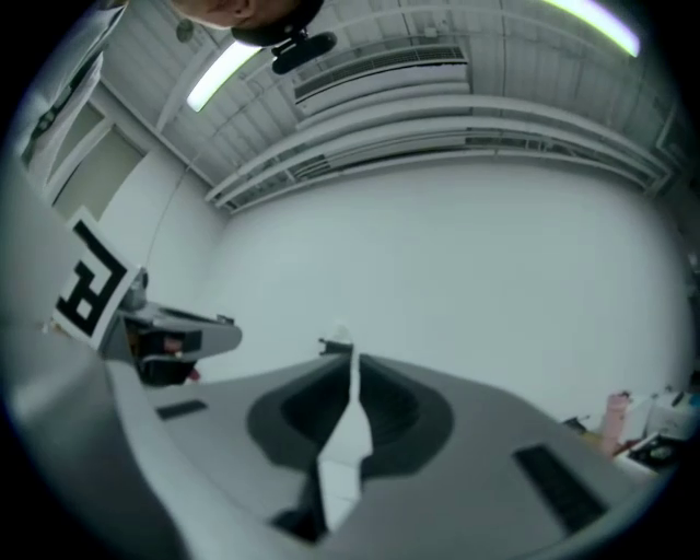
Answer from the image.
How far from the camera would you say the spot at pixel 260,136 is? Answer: 1406 mm
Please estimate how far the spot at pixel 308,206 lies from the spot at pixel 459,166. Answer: 1389 mm
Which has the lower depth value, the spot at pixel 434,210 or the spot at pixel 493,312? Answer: The spot at pixel 493,312
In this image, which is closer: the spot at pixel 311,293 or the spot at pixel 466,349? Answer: The spot at pixel 466,349
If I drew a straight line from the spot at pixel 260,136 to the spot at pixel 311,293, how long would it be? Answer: 1930 mm
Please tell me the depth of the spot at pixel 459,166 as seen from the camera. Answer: 1058 mm
